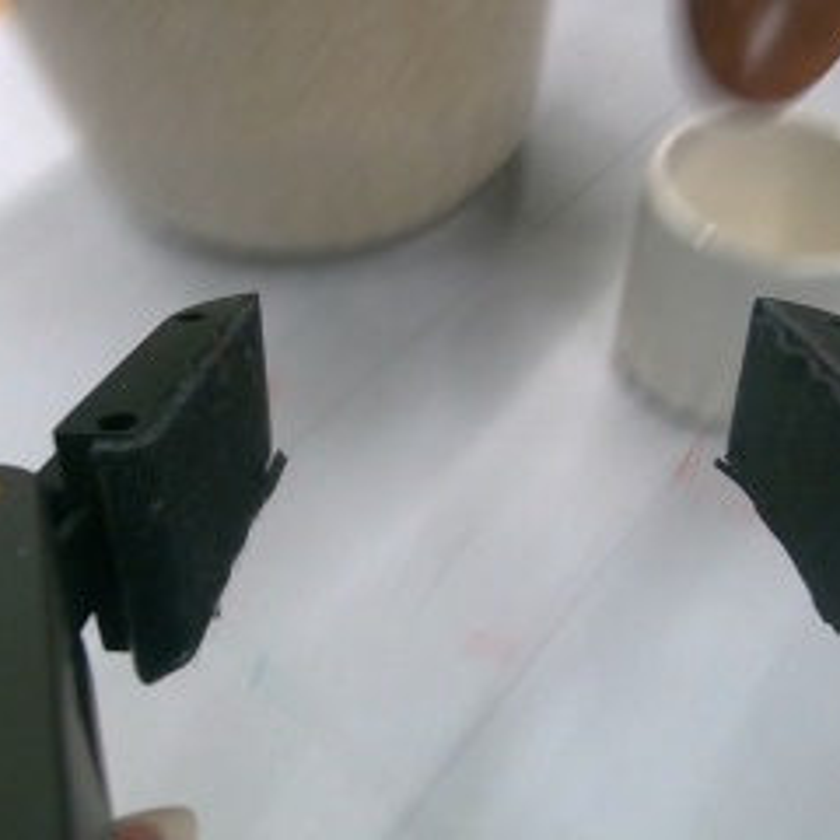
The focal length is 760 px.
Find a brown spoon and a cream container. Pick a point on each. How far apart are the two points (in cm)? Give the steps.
Brown spoon: pixel (778, 40), depth ≈ 18.2 cm
Cream container: pixel (288, 106), depth ≈ 20.0 cm
Gap across the image ≈ 12.3 cm
Depth gap = 20.0 - 18.2 = 1.8 cm
Distance = √(gap across the image² + depth gap²) = √(12.3² + 1.8²) = 12.4 cm
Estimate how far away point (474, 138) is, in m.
0.240
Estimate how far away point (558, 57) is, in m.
0.341
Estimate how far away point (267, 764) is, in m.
0.173
